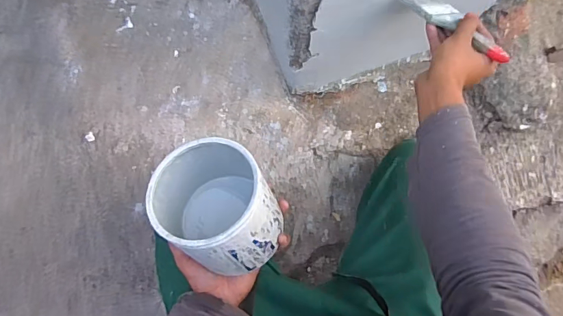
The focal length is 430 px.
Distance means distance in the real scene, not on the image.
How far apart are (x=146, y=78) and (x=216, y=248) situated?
1.653 ft

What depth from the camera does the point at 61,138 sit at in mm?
815

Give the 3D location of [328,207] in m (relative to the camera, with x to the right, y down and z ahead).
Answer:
(0.088, 0.093, 0.803)

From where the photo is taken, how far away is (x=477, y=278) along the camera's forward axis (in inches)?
15.89

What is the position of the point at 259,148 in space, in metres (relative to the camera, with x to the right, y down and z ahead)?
(-0.041, -0.017, 0.808)

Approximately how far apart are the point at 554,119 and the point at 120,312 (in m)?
0.884

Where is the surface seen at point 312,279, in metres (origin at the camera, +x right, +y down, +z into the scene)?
(0.059, 0.228, 0.803)

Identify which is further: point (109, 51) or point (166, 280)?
point (109, 51)

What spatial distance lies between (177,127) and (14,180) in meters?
0.321

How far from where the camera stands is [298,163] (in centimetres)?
80.2

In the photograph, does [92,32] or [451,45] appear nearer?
[451,45]

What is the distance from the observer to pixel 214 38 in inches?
32.99

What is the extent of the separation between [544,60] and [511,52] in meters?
0.062

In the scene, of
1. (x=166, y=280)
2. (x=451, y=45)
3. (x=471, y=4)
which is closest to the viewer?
(x=451, y=45)

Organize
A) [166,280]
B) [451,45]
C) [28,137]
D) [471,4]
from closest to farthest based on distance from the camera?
[451,45] < [166,280] < [471,4] < [28,137]

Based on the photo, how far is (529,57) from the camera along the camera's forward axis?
0.787 meters

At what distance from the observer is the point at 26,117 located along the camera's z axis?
0.817 meters

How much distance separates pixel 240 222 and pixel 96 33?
60.3cm

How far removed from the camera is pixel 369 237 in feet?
2.147

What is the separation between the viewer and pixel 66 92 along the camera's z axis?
0.822m

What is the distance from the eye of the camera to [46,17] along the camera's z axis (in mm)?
847

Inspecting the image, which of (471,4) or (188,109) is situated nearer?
(471,4)

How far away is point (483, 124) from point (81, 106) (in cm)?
77.1
